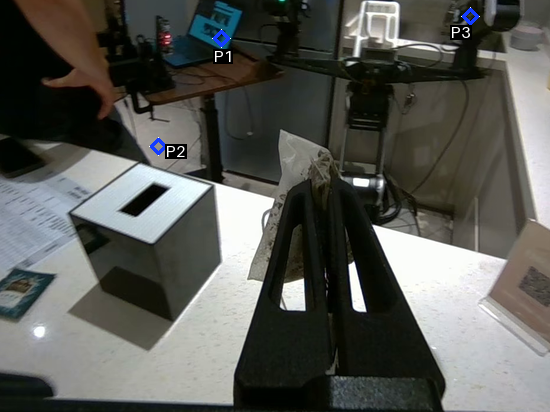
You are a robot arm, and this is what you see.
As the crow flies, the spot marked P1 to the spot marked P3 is 0.92 meters.
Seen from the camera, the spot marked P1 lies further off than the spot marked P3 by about 0.30 meters.
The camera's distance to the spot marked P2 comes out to 2.41 meters.
